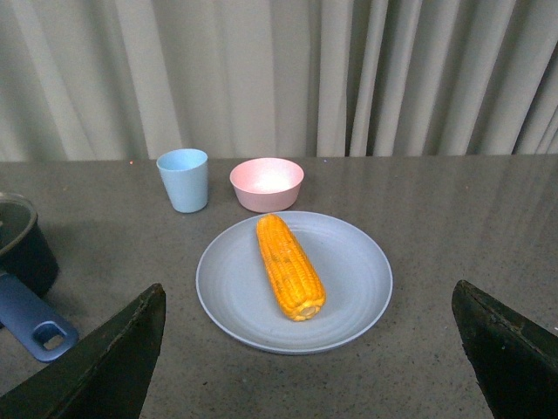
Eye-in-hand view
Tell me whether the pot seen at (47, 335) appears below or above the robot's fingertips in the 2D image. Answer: Below.
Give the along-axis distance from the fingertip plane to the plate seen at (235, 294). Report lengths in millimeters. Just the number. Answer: 222
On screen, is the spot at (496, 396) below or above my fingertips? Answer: Below.
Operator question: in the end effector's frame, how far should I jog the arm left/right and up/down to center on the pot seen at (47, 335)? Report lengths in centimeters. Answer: 18.6 left and 14.3 down
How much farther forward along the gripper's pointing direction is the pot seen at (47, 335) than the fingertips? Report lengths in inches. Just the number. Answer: 4.1
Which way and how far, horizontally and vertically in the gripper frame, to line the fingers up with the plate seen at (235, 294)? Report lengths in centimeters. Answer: 5.8 left and 21.0 down
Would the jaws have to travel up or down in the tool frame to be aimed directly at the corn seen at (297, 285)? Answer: down
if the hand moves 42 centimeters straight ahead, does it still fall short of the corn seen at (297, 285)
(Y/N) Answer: N.
